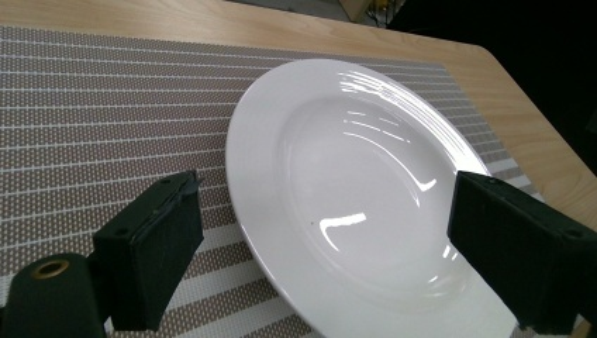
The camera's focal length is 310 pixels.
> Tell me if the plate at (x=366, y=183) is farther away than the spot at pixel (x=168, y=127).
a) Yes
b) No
a)
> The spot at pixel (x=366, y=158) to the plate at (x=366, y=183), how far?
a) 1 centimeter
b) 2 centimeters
b)
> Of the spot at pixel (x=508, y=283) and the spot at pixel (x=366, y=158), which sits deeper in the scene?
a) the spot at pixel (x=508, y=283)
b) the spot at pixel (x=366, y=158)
b)
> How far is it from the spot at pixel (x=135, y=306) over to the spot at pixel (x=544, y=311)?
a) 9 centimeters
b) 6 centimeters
a)
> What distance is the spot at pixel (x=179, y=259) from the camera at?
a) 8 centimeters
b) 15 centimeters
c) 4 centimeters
a)
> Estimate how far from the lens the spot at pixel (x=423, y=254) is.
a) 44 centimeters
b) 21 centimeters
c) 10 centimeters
b)
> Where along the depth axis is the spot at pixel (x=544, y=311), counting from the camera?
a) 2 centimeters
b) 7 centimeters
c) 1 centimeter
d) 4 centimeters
b)
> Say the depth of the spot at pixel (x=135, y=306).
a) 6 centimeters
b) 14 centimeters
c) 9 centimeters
a)
